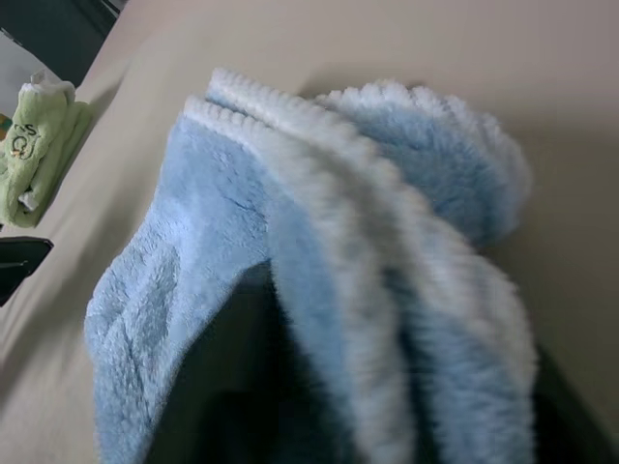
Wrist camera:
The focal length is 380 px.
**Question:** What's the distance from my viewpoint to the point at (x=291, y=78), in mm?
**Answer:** It's about 170 mm away.

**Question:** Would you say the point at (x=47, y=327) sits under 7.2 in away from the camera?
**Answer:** No

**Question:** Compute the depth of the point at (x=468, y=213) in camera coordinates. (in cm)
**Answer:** Its depth is about 8.0 cm.

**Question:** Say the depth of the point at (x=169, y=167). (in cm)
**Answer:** The point at (x=169, y=167) sits about 13.3 cm away.

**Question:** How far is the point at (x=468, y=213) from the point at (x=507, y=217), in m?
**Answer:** The distance is about 0.008 m.

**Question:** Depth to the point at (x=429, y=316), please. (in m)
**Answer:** About 0.059 m.

